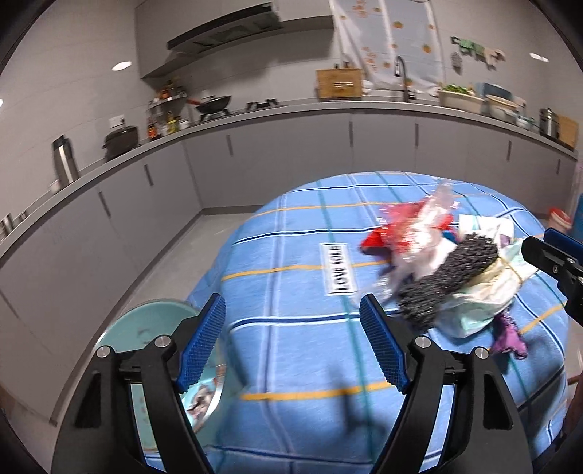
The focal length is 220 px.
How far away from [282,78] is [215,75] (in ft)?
2.19

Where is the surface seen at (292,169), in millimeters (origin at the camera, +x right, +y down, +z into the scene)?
(3, -479, 1494)

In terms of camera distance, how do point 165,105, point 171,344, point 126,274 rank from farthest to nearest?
1. point 165,105
2. point 126,274
3. point 171,344

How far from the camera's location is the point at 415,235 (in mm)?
198

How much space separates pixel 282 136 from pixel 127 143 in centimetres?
111.0

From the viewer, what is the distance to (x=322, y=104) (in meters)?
1.19

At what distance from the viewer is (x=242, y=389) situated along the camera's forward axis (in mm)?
163

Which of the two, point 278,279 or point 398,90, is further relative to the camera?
point 398,90

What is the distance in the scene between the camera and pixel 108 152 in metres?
1.15

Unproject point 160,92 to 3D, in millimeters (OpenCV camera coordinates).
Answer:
(-1308, -1464, 1588)

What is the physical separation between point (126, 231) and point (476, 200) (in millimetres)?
1554

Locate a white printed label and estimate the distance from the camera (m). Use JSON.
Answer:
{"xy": [341, 268], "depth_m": 0.276}

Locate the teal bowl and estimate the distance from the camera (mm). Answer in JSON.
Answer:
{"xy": [146, 328], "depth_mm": 285}

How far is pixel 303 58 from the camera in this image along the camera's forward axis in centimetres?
143.6

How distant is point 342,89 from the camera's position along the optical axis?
146.1 cm

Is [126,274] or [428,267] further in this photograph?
[126,274]

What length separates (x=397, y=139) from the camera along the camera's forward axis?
3.972 ft

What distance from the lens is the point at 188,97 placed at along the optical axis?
1772 mm

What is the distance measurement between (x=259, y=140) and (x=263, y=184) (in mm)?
327

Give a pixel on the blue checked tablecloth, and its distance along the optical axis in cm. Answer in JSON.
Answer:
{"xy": [299, 284], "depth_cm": 25.7}
